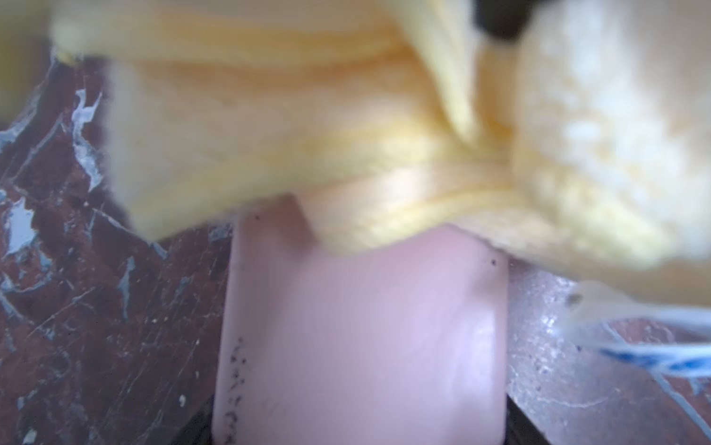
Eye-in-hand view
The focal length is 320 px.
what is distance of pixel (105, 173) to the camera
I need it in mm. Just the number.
133

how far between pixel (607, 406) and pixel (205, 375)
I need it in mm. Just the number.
135

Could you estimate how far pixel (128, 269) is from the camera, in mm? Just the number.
127

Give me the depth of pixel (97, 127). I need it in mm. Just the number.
136

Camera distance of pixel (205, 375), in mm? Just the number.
117

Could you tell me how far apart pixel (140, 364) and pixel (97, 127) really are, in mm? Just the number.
94

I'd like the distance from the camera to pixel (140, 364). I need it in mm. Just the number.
122

